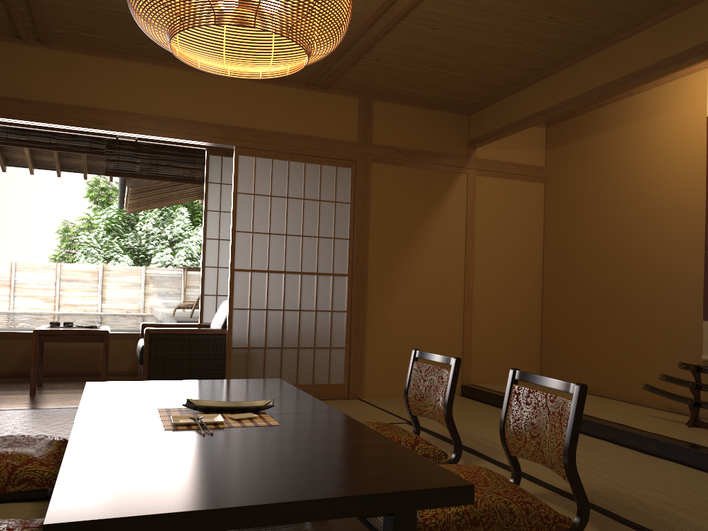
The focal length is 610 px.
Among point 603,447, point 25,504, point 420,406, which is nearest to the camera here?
point 25,504

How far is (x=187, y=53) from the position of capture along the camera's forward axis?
2461 millimetres

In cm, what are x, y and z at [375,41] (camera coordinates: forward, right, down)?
(396, 14, -153)

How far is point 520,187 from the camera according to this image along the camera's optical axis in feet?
18.3

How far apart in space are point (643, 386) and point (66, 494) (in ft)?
12.4

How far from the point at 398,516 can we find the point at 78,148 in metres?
5.39

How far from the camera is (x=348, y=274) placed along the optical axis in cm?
499

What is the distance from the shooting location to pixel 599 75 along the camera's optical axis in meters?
3.95

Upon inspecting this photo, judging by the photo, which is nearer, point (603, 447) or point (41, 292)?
point (603, 447)

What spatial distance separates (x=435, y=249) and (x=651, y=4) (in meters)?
2.45

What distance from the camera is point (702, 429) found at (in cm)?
372

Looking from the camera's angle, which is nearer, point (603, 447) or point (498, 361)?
point (603, 447)

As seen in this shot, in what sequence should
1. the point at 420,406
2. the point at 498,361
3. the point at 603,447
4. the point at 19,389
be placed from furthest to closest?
the point at 498,361
the point at 19,389
the point at 603,447
the point at 420,406

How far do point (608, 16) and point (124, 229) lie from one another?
50.4 feet

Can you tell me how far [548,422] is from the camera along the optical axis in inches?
91.9

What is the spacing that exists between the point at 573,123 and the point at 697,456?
3165 mm

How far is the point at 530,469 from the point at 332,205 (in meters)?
6.28

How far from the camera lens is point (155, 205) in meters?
10.6

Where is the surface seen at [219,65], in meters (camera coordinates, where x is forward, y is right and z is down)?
(2.52, -0.55, -0.87)

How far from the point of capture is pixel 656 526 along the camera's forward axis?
2.31 metres

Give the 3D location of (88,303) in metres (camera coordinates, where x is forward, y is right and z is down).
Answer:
(11.41, -4.93, 0.49)

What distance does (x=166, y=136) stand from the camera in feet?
14.7
